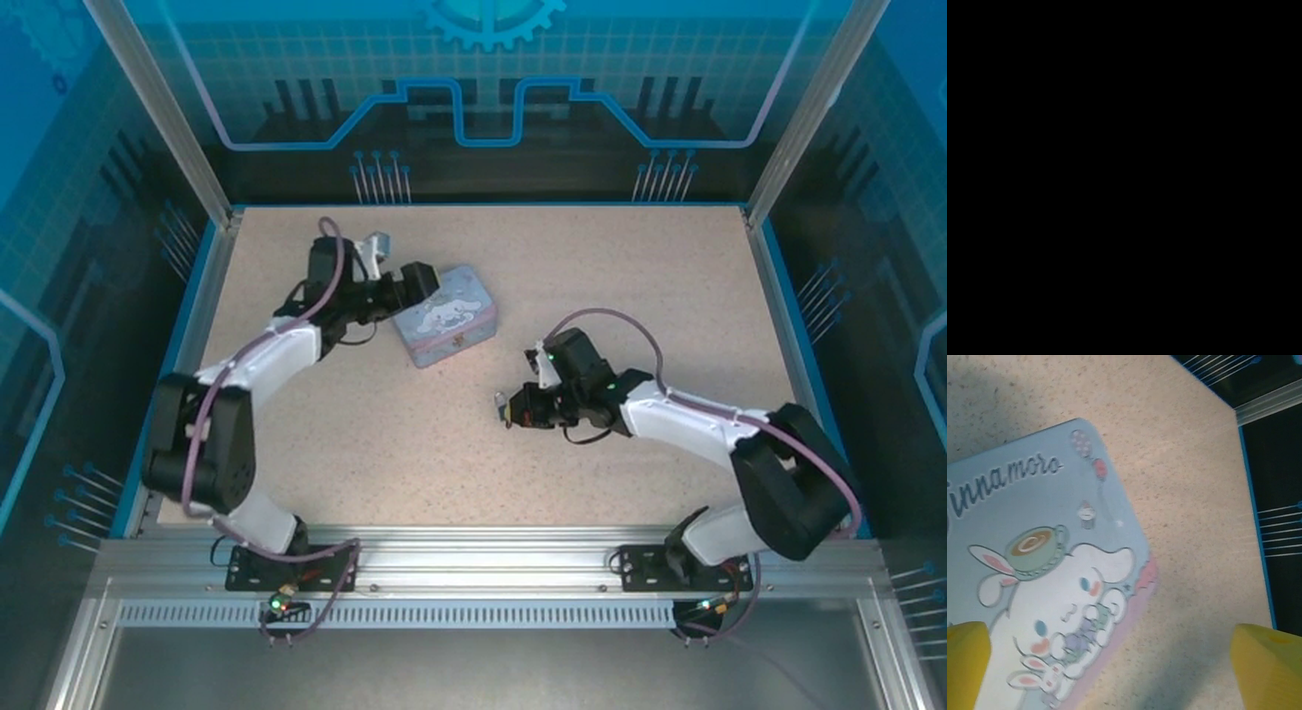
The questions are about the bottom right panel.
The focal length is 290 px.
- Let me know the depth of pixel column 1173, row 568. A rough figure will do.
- Roughly 15 inches
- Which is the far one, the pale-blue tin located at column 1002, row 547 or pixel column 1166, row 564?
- Pixel column 1166, row 564
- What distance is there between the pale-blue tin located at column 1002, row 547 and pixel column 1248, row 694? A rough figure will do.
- Roughly 4 inches
